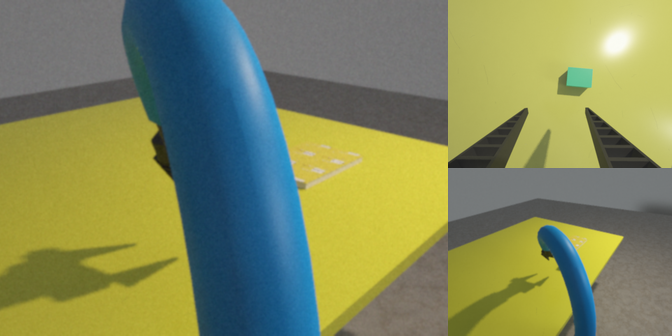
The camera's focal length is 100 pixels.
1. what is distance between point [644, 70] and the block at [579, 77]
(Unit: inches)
5.7 inches
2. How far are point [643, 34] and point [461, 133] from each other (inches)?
17.3 inches
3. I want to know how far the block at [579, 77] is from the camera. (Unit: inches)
7.5 inches
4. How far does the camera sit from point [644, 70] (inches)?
8.6 inches
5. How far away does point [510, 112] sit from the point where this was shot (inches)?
8.7 inches
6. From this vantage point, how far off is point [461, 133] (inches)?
8.7 inches
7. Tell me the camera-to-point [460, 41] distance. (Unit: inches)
9.3 inches
